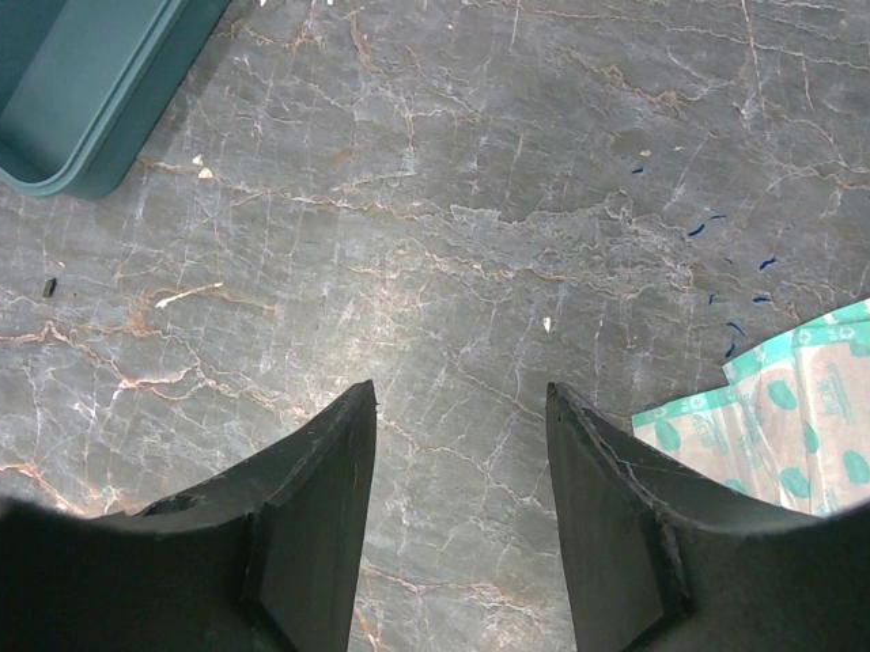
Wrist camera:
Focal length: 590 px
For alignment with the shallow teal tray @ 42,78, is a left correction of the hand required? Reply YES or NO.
YES

